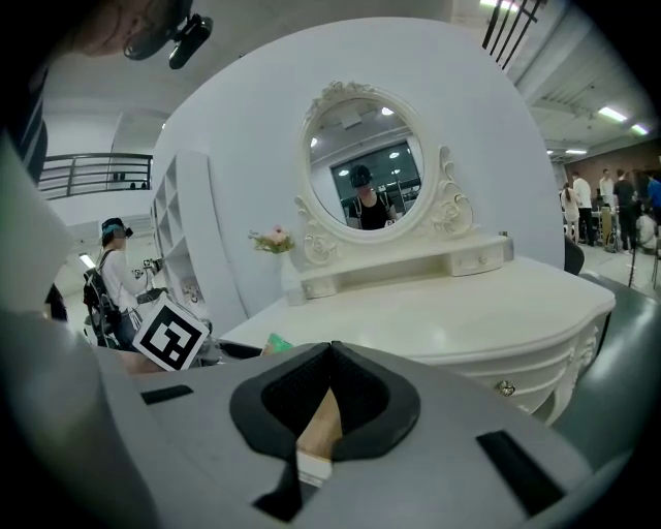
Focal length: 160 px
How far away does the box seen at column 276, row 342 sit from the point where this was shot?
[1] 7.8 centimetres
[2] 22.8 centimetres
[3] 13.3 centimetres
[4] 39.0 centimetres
2
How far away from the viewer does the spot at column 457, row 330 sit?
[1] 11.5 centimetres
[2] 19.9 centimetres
2
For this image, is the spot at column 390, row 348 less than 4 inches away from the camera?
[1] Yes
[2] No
2
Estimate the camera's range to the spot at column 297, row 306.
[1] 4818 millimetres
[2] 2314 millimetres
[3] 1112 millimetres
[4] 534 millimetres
4
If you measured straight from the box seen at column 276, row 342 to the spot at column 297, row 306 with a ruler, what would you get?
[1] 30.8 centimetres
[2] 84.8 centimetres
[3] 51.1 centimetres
1
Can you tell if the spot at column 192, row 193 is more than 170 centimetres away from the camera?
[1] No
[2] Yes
1
